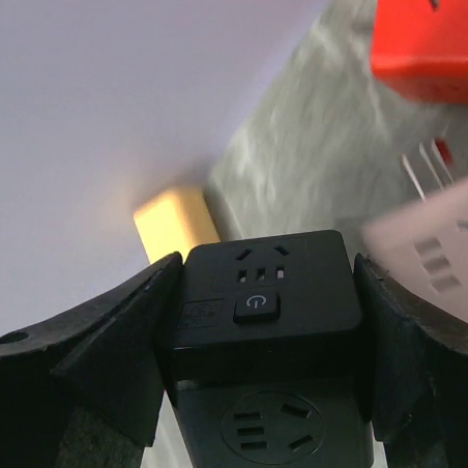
Give the depth of the black plug relative to the camera.
106 mm

